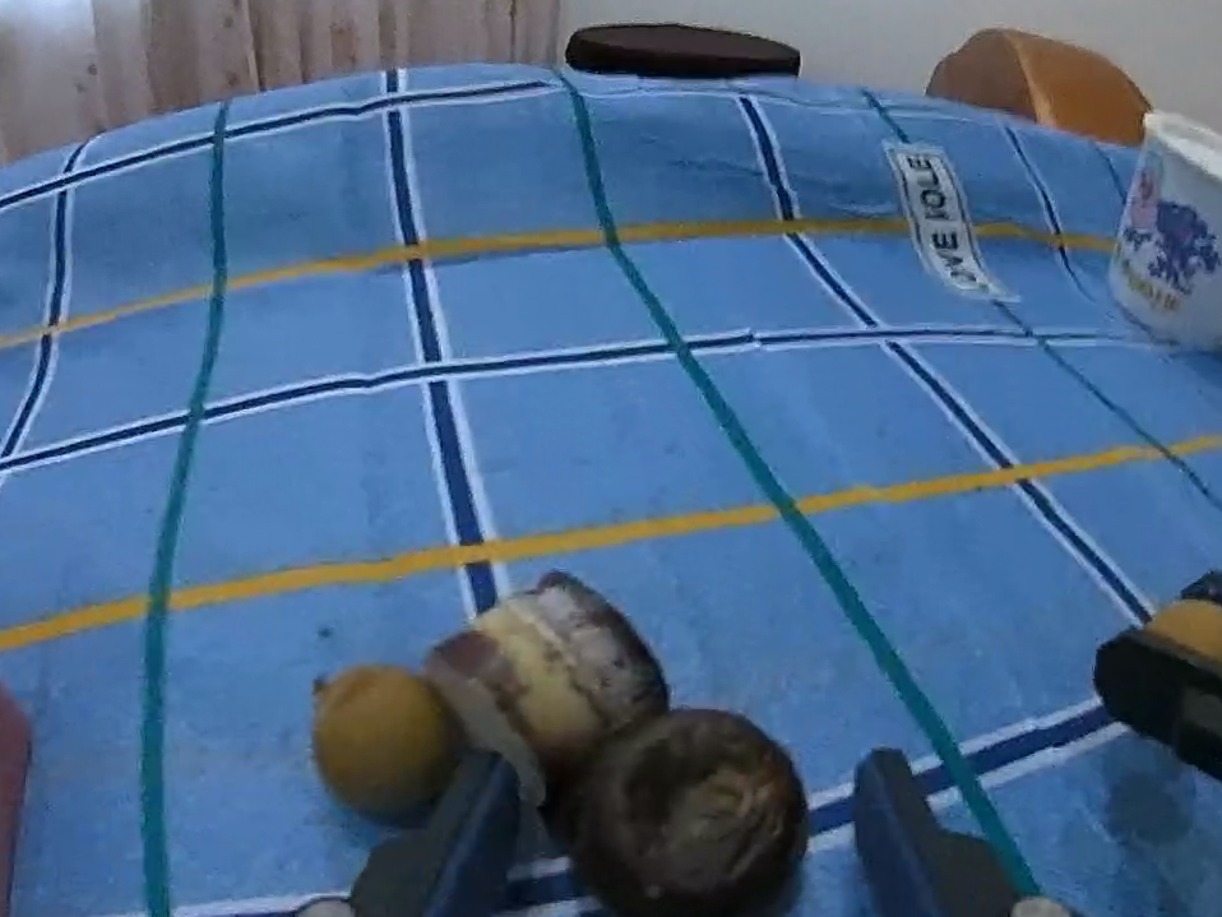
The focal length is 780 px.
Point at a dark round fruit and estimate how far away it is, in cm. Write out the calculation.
Location: (693, 829)
Edge pixels: (608, 907), (780, 745)
Size in the image = sqrt((780 - 608)^2 + (907 - 745)^2) = 236 px
True size ≈ 3.7 cm
Distance = focal length * true size / size in the image = 780 * 3.7 / 236 = 12.2 cm
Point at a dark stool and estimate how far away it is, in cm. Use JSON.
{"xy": [684, 47], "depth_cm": 160.9}
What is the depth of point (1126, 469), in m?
0.224
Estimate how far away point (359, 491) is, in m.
0.182
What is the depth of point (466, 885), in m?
0.089
